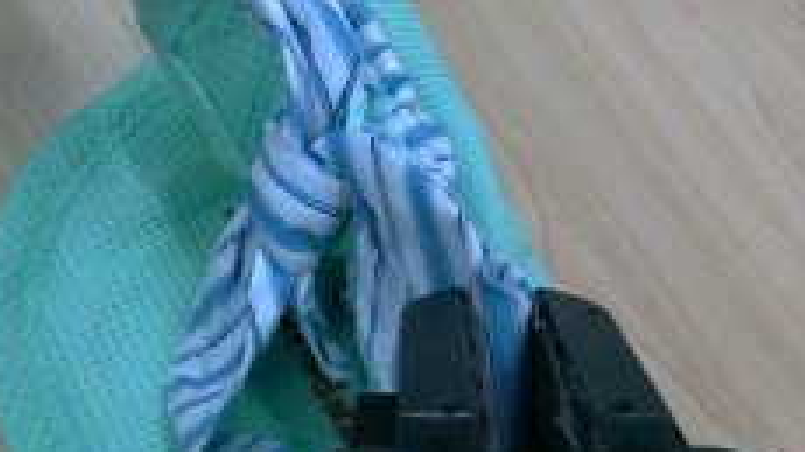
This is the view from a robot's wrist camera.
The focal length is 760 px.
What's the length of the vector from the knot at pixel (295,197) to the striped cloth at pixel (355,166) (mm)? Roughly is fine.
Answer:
13 mm
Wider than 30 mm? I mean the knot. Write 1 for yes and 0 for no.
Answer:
0
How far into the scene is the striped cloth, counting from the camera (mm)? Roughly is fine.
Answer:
101 mm
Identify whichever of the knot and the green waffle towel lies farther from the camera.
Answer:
the green waffle towel
